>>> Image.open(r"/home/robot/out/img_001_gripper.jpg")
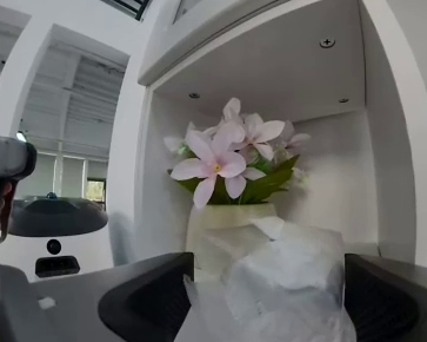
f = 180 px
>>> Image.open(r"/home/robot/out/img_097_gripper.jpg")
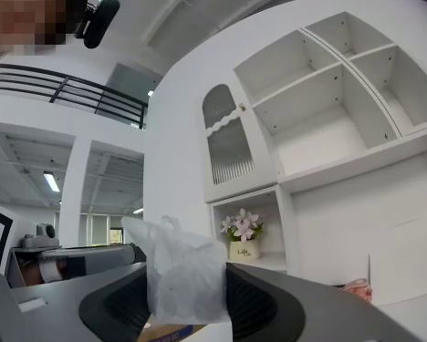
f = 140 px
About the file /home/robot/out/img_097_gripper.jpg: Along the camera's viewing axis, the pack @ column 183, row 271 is 2.8 inches out.
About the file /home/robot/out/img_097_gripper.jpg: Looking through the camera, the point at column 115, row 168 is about 89.9 inches away.
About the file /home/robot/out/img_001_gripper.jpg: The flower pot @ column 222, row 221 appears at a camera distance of 7.3 inches.
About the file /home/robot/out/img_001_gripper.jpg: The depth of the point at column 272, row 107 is 10.3 inches.
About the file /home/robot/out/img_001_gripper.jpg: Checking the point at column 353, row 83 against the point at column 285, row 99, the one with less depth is the point at column 353, row 83.
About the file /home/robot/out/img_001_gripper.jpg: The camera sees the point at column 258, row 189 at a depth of 7.6 inches.
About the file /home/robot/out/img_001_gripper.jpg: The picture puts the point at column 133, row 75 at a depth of 49.1 inches.
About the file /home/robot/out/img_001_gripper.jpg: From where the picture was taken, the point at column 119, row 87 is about 90.5 inches away.
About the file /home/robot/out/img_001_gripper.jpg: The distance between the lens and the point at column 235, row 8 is 4.9 inches.
